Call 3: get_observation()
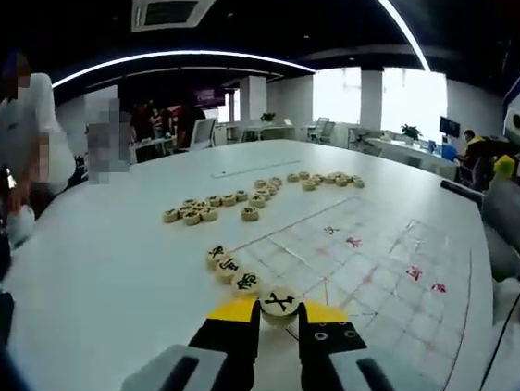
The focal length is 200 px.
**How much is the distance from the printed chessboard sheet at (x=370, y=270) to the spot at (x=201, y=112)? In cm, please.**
255.1 cm

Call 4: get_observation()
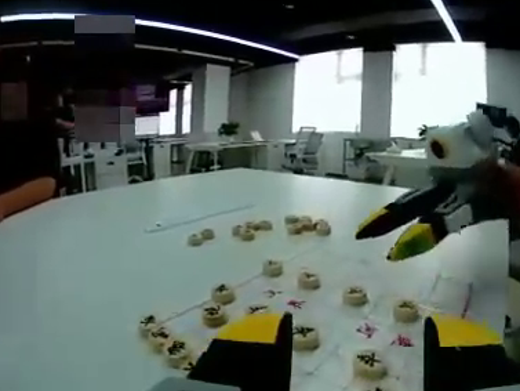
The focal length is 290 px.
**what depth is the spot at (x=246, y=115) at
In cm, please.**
698.0 cm

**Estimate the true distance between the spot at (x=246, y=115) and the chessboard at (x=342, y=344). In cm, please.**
707.4 cm

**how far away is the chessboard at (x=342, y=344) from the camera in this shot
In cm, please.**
22.8 cm

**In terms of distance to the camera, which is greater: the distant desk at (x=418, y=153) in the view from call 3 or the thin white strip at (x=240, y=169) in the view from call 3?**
the distant desk

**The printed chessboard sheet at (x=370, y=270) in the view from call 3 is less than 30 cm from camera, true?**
yes

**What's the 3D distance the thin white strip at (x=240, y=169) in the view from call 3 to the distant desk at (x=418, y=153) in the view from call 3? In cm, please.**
202.9 cm

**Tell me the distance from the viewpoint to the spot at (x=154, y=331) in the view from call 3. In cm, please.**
10.9 cm

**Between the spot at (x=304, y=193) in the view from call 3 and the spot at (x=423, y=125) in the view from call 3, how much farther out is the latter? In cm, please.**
262.1 cm

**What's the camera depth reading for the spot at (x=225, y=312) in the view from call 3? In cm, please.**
8.5 cm

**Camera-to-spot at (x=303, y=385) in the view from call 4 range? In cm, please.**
18.9 cm

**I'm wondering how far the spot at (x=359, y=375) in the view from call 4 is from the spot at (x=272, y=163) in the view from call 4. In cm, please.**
444.7 cm

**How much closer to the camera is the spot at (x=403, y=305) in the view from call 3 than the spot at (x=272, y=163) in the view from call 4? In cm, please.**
447.1 cm

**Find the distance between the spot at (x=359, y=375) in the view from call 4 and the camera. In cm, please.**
18.7 cm

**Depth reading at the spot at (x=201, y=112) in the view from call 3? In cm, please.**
227.2 cm

